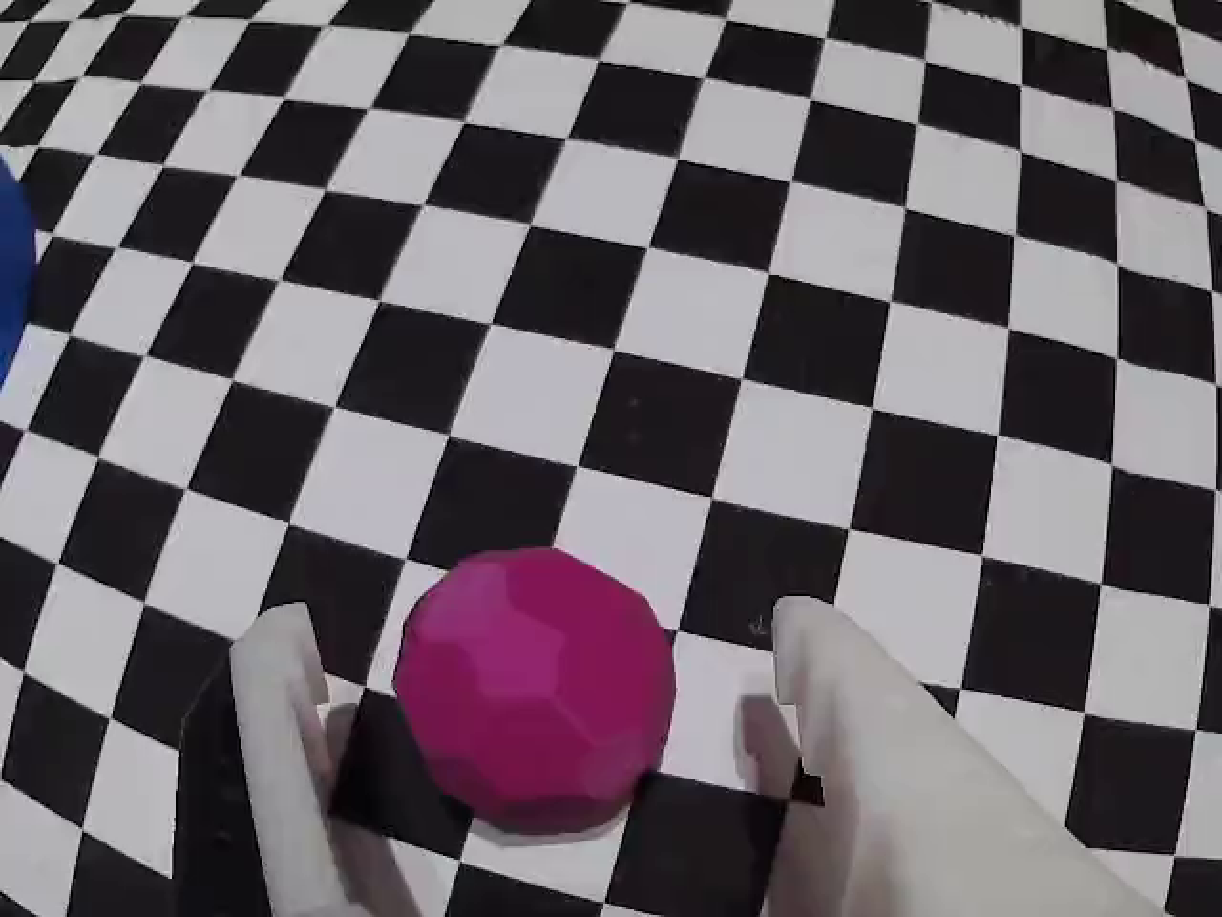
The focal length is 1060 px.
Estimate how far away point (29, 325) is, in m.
0.161
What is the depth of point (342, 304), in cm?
16.4
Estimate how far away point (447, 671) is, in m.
0.109
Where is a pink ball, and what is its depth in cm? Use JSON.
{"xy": [537, 690], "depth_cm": 10.7}
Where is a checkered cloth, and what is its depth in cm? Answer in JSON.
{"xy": [802, 287], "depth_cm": 16.7}
